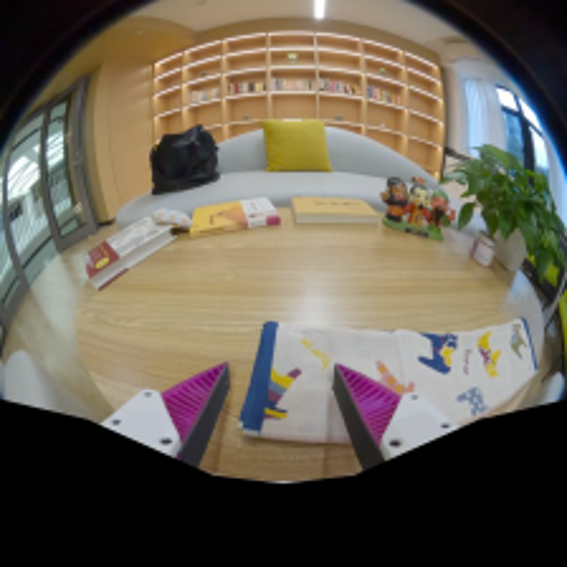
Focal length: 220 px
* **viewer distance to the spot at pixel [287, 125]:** 109.3 centimetres
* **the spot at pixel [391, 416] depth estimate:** 8.3 centimetres
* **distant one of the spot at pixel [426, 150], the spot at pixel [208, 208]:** the spot at pixel [426, 150]
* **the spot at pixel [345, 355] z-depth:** 22.6 centimetres
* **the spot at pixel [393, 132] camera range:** 209.9 centimetres
